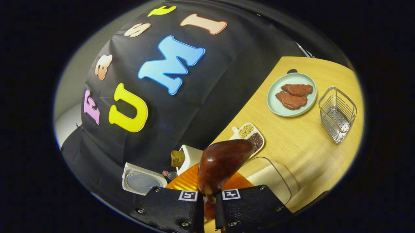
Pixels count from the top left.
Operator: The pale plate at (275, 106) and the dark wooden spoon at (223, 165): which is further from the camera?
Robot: The pale plate
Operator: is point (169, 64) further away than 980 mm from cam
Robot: No
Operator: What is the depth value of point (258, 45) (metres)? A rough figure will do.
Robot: 0.43 m
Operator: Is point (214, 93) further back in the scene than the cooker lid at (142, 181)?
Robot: Yes
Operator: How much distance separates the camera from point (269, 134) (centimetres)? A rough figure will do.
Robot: 32 cm
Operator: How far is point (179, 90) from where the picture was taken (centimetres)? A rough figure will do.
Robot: 55 cm
